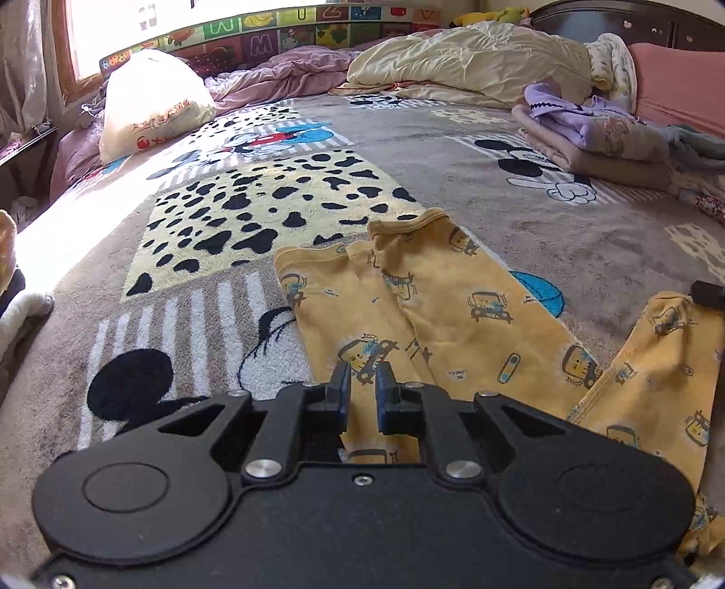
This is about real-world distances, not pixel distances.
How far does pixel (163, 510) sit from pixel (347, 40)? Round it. 1.81 m
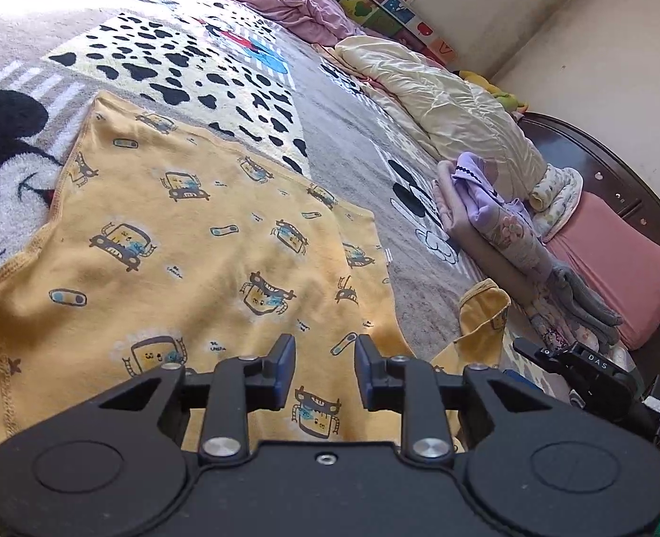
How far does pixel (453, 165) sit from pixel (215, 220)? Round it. 0.59 m
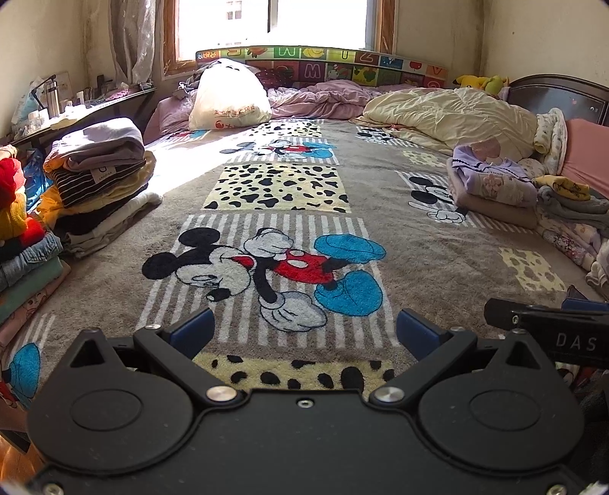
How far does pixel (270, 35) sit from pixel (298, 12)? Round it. 0.26 m
